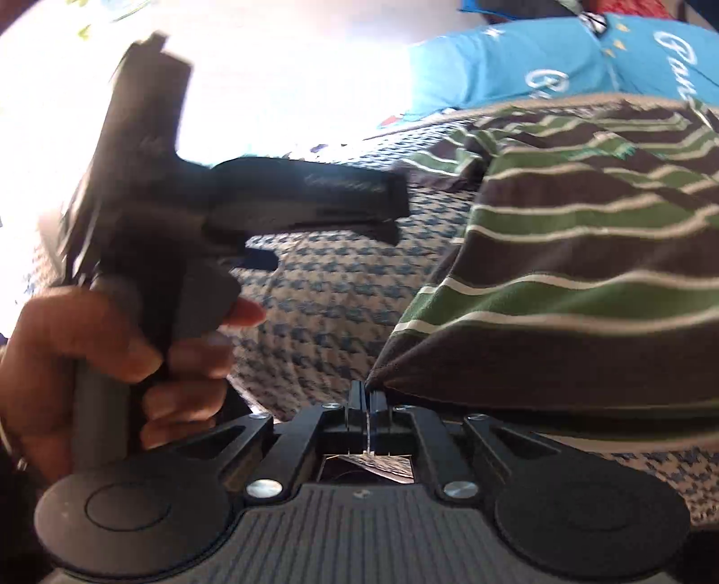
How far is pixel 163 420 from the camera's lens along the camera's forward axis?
10.9 cm

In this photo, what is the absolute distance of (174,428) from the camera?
111 mm

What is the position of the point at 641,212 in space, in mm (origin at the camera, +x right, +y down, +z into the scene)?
(182, -65, 155)

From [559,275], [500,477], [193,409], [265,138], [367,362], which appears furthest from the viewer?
[265,138]

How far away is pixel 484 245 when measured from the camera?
0.638 feet

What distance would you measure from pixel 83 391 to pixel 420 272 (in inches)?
7.82

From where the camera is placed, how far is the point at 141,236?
101 mm

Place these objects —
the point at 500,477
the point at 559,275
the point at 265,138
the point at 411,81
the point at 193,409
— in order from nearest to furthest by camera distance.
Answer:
the point at 500,477, the point at 193,409, the point at 559,275, the point at 411,81, the point at 265,138

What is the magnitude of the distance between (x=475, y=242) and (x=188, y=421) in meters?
0.184

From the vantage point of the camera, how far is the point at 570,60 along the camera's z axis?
36.2 centimetres

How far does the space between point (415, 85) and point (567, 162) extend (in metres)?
0.449

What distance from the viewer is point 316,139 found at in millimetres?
677

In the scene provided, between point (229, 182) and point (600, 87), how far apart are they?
0.614m

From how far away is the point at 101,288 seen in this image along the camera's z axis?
0.302 ft

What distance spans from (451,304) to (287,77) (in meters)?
0.998

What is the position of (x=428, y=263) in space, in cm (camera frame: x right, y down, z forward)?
(4.5, -3.2, 22.1)

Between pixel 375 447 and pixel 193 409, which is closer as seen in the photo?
pixel 375 447

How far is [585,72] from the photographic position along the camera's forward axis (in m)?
0.359

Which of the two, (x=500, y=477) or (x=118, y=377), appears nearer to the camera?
(x=500, y=477)

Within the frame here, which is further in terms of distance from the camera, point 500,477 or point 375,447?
point 375,447

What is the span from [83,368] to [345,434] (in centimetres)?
9.3

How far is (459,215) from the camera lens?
24.8cm

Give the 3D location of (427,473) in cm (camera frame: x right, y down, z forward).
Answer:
(1.4, 3.5, 6.5)
